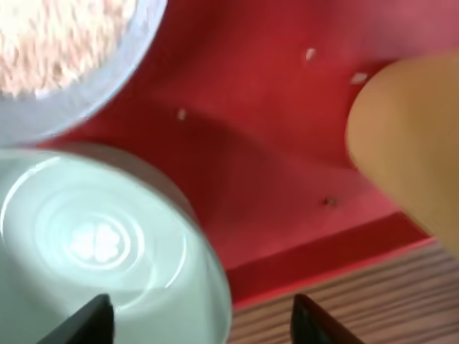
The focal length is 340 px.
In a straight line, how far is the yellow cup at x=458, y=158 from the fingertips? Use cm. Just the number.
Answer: 7.7
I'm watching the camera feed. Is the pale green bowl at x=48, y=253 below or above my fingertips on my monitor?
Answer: above
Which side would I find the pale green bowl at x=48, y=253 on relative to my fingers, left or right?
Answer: left
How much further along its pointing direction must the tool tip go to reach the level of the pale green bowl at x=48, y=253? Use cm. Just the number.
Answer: 6.3
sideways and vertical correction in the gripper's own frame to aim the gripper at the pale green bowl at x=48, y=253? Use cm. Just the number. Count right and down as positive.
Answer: -7.5, 2.7
